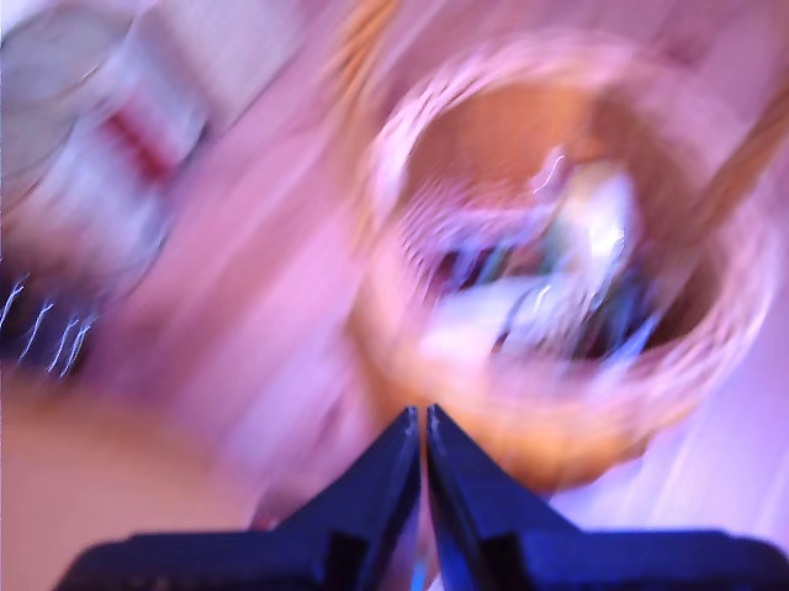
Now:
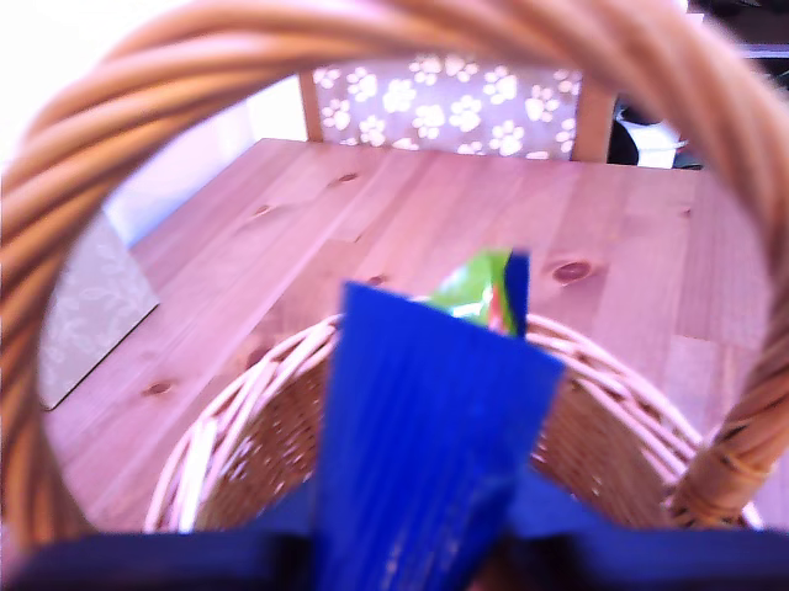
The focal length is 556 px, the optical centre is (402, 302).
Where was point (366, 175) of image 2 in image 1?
out of view
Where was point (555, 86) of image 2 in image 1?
out of view
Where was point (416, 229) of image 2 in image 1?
out of view
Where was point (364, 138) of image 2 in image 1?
out of view
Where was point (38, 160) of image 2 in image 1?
out of view
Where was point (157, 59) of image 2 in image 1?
out of view
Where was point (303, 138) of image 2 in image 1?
out of view
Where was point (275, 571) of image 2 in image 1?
on the gripper
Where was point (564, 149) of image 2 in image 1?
out of view
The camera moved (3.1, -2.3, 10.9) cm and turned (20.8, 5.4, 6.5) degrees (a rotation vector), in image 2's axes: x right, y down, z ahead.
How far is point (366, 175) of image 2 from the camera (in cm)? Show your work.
Same point in image 1: out of view, so can't triangulate
Depth by eye: about 56.9 cm
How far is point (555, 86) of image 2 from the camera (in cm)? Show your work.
Same point in image 1: out of view, so can't triangulate
Depth by eye: about 50.3 cm
